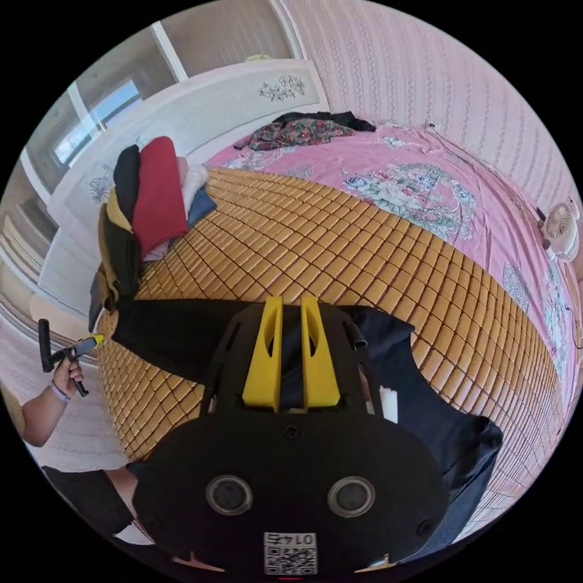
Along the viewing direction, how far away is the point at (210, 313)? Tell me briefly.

Depth: 26.2 cm.

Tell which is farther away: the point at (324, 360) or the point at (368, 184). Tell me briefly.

The point at (368, 184) is further.

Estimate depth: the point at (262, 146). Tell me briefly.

It's 57.1 cm away.

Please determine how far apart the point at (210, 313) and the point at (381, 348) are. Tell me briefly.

I'd say 25.7 cm.

